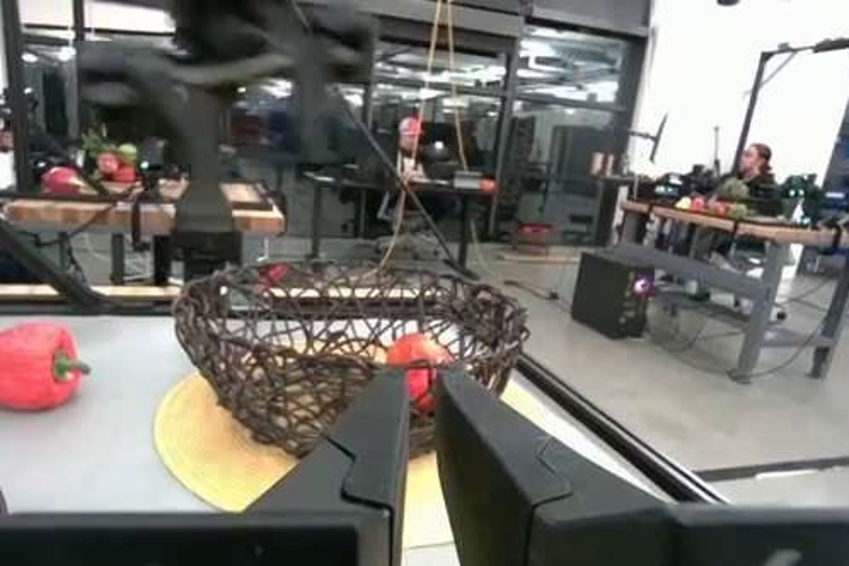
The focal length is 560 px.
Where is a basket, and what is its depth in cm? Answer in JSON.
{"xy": [288, 326], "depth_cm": 68.1}
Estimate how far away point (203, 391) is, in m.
0.54
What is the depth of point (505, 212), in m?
5.30
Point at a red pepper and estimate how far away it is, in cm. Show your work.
Position in the image: (31, 372)
Edges: (30, 324), (30, 410)
Span in the image = 410 − 324 = 86 px
Real span ≈ 7.4 cm
Depth = focal length × real span ÷ span in the image = 560 × 7.4 ÷ 86 = 48.2 cm
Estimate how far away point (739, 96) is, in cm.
469.7
